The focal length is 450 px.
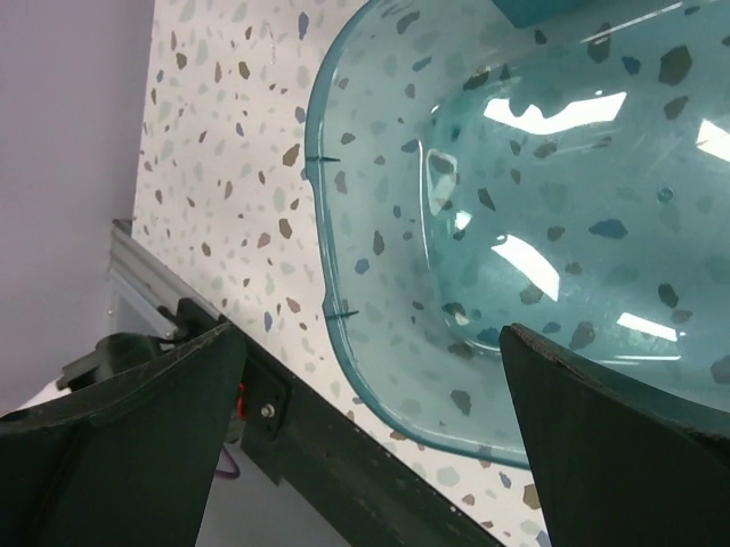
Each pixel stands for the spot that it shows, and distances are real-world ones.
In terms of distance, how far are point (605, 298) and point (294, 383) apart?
291 mm

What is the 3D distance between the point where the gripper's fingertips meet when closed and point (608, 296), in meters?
0.181

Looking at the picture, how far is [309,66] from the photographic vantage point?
0.382 meters

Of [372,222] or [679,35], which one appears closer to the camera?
[679,35]

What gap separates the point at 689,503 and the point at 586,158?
23.8cm

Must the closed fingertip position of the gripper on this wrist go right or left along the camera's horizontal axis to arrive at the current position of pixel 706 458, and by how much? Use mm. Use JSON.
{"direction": "right", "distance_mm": 45}

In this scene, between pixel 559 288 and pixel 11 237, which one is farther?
pixel 11 237

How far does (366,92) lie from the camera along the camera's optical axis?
0.996ft

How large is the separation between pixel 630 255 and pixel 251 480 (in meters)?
0.447

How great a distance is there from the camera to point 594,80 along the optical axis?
0.830 ft

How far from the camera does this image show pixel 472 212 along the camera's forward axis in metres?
0.309

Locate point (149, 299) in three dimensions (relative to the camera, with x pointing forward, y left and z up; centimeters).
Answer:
(59.7, 30.0, -2.5)

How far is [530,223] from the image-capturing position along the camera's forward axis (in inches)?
11.24

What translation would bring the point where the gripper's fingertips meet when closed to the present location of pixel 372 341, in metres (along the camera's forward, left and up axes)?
(0.227, 0.000, -0.033)

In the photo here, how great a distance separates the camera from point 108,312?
0.680 meters

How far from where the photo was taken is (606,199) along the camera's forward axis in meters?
0.257

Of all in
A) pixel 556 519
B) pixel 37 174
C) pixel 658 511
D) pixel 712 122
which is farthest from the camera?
pixel 37 174

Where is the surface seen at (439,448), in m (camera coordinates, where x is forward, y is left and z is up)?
(0.246, -0.036, -0.092)

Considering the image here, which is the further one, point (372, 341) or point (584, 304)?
point (372, 341)

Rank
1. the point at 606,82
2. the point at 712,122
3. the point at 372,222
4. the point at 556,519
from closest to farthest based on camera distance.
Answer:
the point at 556,519, the point at 712,122, the point at 606,82, the point at 372,222

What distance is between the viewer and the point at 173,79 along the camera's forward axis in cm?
50.8

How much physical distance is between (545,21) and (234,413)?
452mm

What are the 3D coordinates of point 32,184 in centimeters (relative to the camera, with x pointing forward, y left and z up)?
(54.2, 41.8, 11.8)

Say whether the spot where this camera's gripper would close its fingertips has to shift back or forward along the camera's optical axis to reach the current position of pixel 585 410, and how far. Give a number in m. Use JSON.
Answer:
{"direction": "back", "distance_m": 0.058}

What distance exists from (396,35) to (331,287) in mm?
156

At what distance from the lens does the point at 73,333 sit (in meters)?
0.669

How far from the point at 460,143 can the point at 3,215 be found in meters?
0.555
